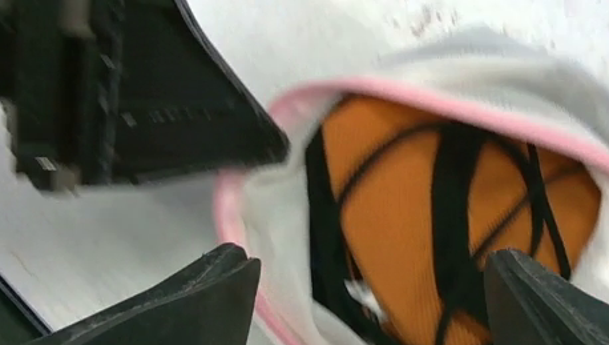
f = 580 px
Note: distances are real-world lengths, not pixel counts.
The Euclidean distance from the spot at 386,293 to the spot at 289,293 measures 4.1 cm.
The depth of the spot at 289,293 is 23.3 cm.
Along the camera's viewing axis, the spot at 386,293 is 21.6 cm out.
